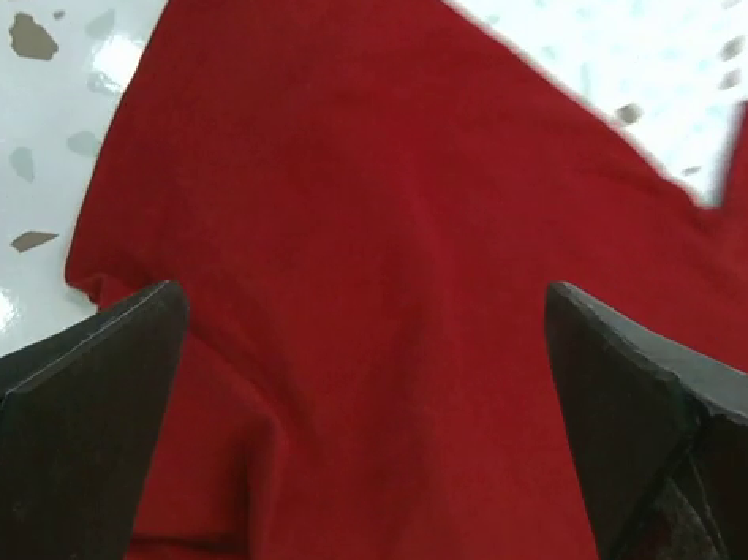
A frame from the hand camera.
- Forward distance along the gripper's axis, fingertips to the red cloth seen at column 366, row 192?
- ~0.145 metres
